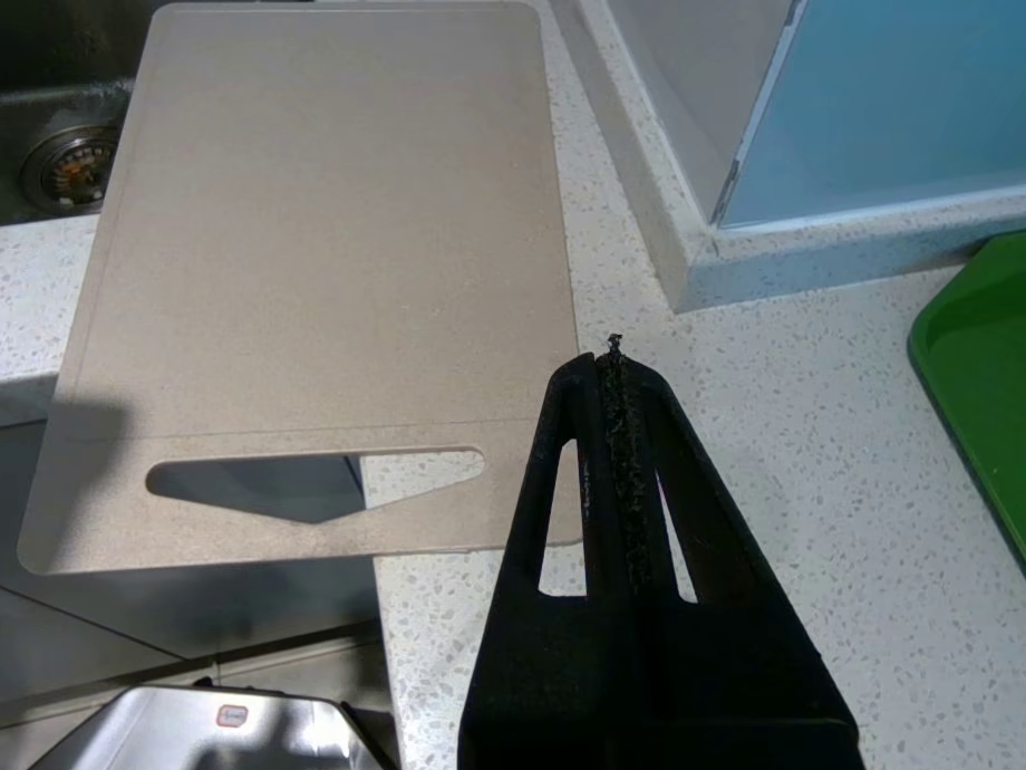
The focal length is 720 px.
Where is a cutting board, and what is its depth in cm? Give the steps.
Pixel: (323, 246)
Edges: (82, 291), (570, 283)
Size in the image = sqrt((570 - 82)^2 + (291 - 283)^2) = 488 px
True size: about 25.6 cm
Distance from the camera = focal length * true size / size in the image = 720 * 25.6 / 488 = 37.8 cm
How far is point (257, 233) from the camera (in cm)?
39.3
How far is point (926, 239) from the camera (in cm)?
38.2
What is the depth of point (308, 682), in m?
1.003
